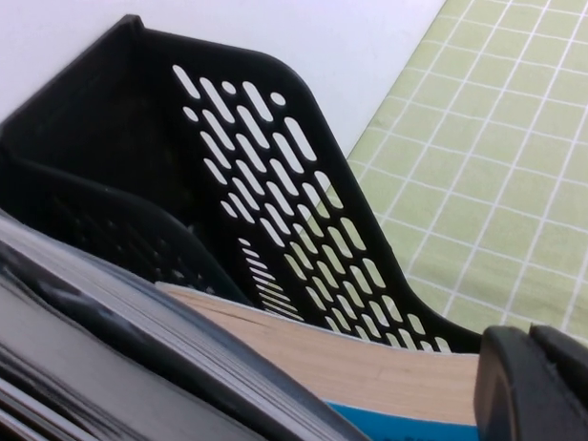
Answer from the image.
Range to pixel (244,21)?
33.7 centimetres.
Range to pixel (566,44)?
59.5 centimetres.
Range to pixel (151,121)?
29.7 centimetres.
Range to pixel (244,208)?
34.5 centimetres.
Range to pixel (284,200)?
32.6 centimetres.
